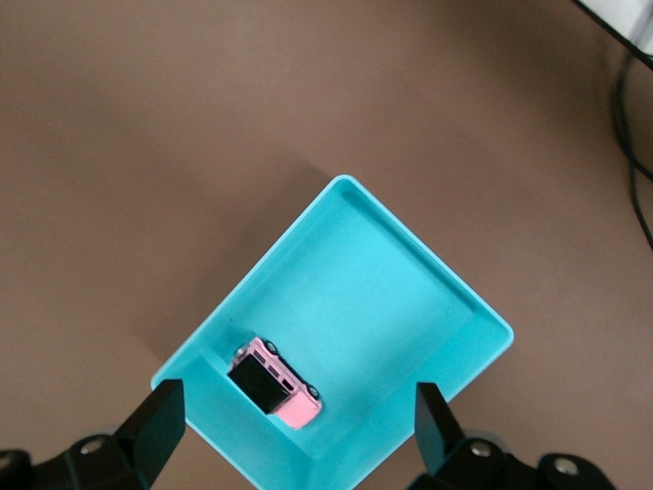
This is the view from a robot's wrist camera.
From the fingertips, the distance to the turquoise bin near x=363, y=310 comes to 342mm.
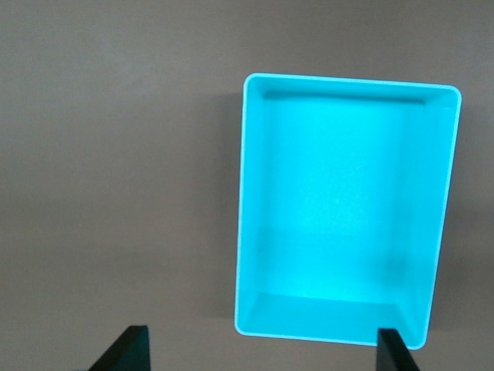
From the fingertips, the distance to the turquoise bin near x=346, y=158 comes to 402mm.
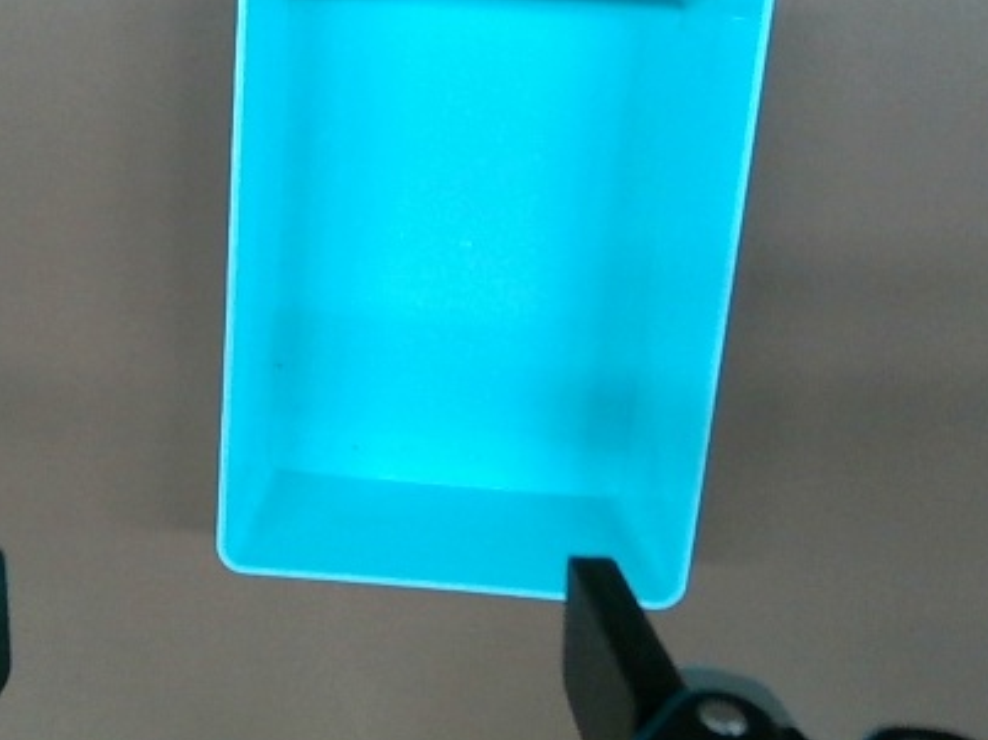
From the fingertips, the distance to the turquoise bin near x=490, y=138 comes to 402mm.
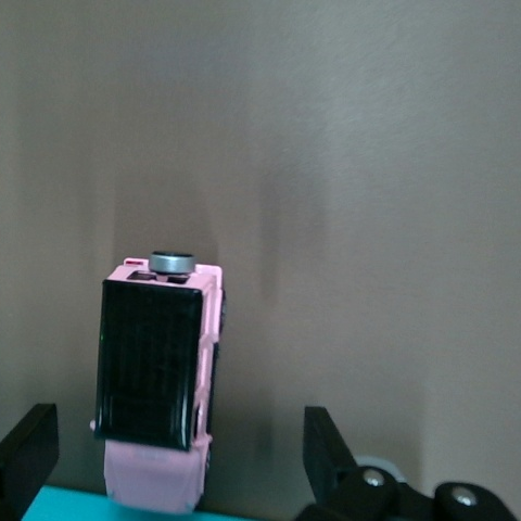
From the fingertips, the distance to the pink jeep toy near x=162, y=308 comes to 43mm.
